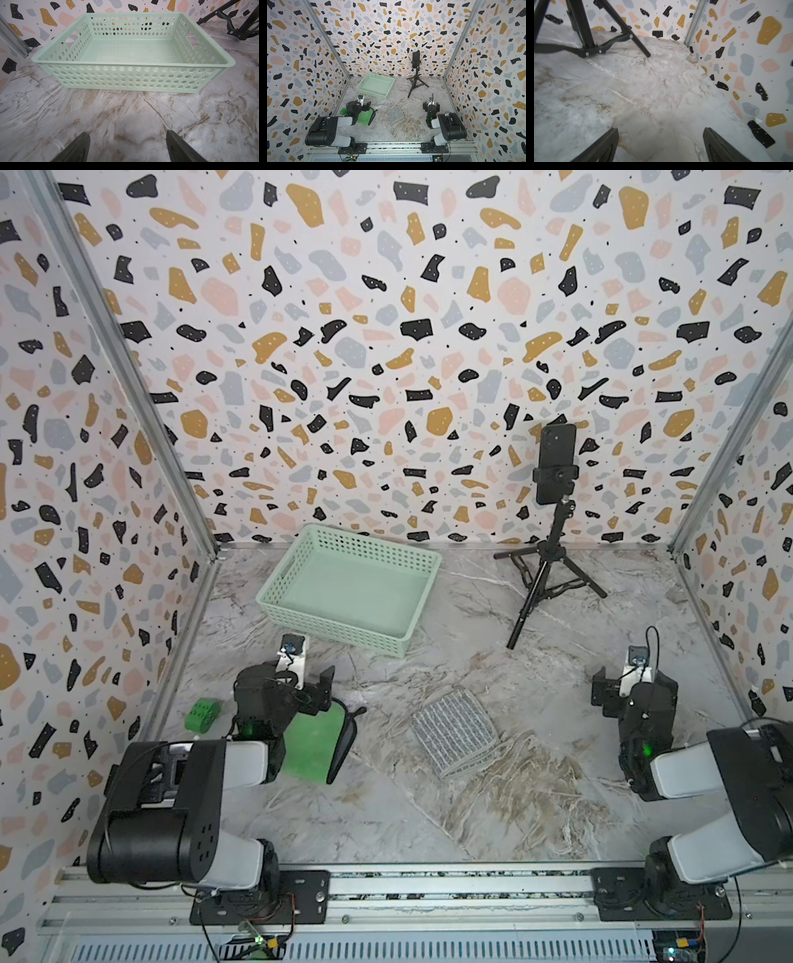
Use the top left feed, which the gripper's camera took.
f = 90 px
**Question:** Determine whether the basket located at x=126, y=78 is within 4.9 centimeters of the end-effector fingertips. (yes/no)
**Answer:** No

